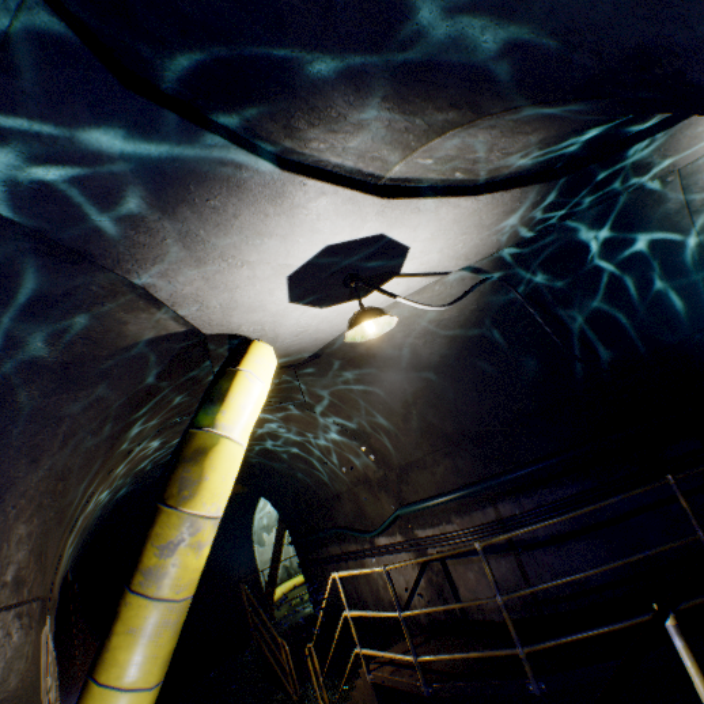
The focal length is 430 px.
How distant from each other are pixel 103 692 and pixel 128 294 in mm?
2345

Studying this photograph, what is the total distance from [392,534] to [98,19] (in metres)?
7.25

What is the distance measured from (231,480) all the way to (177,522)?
418mm

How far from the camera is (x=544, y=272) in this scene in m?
4.74

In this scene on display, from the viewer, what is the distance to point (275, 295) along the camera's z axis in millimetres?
3564

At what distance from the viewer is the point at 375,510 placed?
7.52 meters

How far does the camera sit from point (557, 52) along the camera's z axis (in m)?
1.33

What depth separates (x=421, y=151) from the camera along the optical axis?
2530 mm

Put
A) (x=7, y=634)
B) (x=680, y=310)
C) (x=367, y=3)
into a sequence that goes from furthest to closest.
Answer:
(x=680, y=310) > (x=7, y=634) > (x=367, y=3)

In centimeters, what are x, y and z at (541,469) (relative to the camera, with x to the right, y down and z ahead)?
(235, 145, 521)

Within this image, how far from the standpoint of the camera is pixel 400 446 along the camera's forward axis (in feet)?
21.2

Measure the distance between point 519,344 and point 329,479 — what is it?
477 centimetres

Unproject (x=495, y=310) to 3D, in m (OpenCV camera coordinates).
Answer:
(1.69, -0.48, 4.97)

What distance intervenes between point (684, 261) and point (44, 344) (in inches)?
240

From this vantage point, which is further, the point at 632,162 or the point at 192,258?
the point at 632,162

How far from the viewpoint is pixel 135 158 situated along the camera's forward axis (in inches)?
78.3

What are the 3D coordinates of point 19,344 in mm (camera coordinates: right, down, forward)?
(-1965, -45, 2741)

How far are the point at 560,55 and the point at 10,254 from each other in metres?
2.65

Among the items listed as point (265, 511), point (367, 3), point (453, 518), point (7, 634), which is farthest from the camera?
point (265, 511)

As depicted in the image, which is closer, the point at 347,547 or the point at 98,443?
the point at 98,443

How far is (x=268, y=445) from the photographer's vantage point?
850 cm

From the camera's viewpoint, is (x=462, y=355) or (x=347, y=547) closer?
(x=462, y=355)

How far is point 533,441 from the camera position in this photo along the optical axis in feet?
17.5
